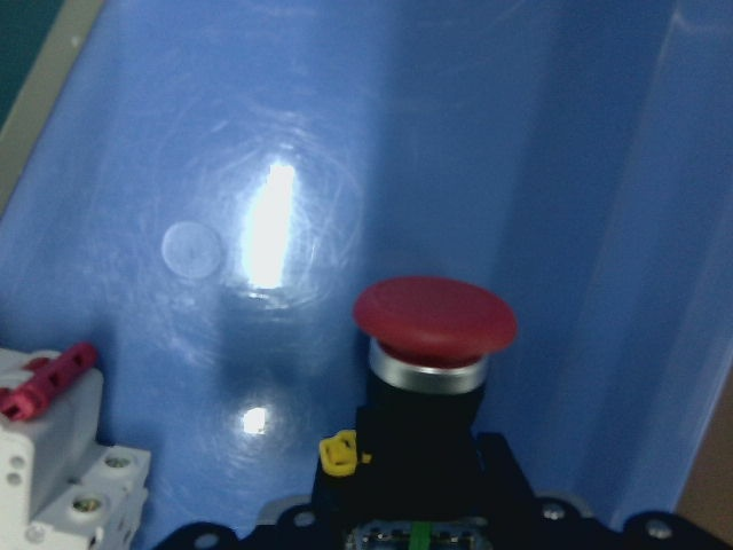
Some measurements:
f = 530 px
estimated 3D distance, point (x=544, y=256) to point (x=138, y=21) (m): 0.118
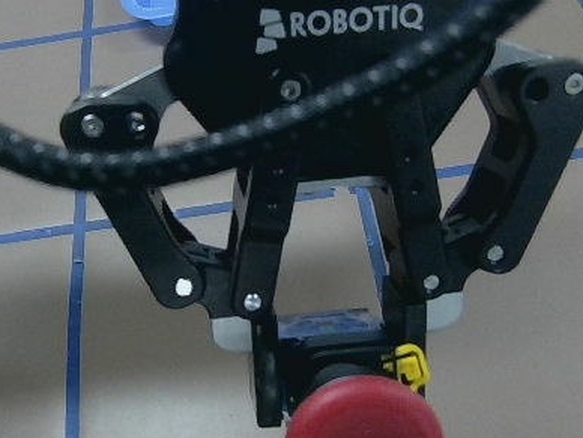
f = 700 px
estimated 3D distance, point (x=487, y=316) to point (x=398, y=137) (m): 0.360
